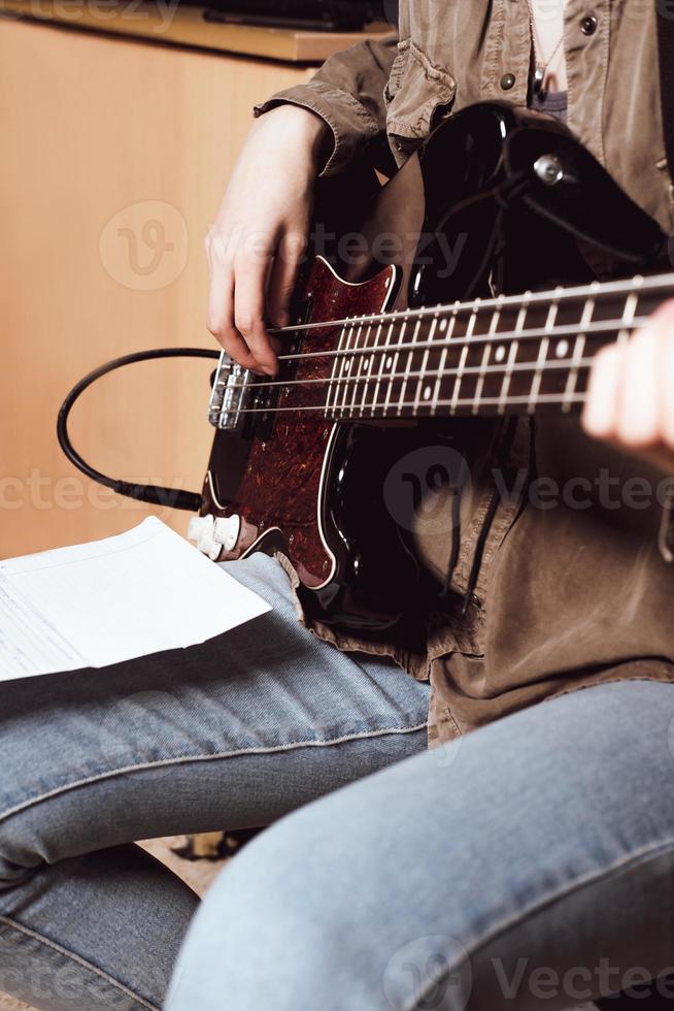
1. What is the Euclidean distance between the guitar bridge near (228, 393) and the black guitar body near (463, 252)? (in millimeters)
281
